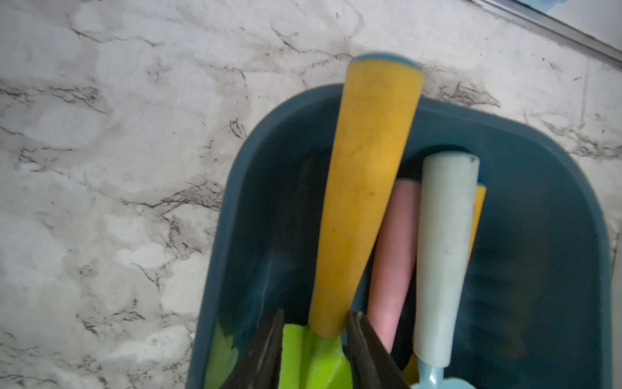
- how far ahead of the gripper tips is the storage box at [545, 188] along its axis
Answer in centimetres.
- The storage box is 3.6 centimeters ahead.
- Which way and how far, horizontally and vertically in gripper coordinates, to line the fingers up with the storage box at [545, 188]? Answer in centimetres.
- It's 11.4 centimeters right and 4.4 centimeters up in the gripper's frame.
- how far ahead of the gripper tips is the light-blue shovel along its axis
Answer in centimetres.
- The light-blue shovel is 2.5 centimeters ahead.
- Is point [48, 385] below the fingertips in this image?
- Yes.
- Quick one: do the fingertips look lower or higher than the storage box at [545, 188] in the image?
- In the image, the fingertips appear lower than the storage box at [545, 188].
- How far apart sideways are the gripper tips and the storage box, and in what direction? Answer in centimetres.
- About 11.4 centimeters right.
